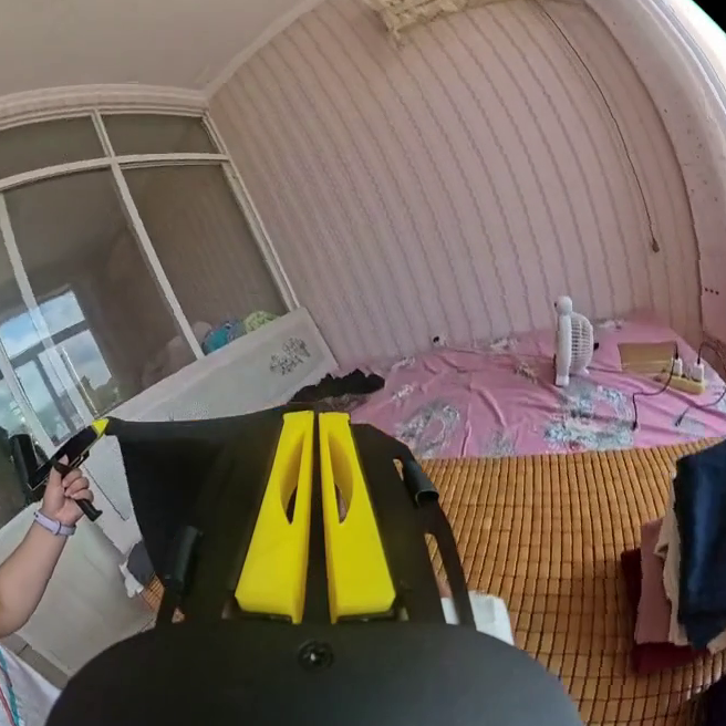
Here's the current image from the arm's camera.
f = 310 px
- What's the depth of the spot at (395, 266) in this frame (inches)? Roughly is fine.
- 73 inches
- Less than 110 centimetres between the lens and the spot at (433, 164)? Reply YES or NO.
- NO
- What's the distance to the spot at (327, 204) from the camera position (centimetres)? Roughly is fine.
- 186 centimetres
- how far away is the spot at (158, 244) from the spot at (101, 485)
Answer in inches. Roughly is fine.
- 56 inches
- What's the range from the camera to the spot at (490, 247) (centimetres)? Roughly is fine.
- 154 centimetres
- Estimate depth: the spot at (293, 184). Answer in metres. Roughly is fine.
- 1.88 metres
